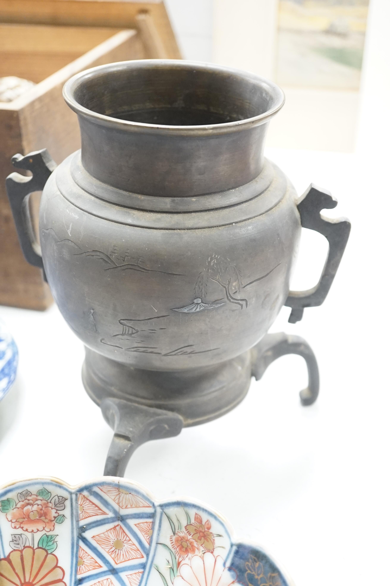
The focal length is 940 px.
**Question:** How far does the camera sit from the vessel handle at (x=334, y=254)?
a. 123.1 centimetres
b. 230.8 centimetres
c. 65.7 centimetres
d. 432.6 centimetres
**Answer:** c

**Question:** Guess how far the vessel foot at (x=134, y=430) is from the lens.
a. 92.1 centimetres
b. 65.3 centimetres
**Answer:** b

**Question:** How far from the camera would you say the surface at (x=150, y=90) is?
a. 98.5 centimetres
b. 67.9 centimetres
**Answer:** b

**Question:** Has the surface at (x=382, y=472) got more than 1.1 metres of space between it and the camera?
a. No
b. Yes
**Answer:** a

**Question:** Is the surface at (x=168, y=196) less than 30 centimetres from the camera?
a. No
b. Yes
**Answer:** a

